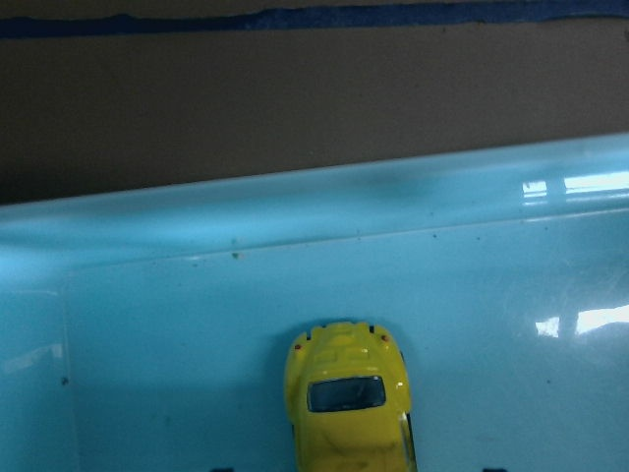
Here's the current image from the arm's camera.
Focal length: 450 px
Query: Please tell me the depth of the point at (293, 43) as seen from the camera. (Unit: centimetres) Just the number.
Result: 19.8
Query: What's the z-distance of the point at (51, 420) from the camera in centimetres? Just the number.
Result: 18.5
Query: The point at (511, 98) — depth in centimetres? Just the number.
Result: 19.4
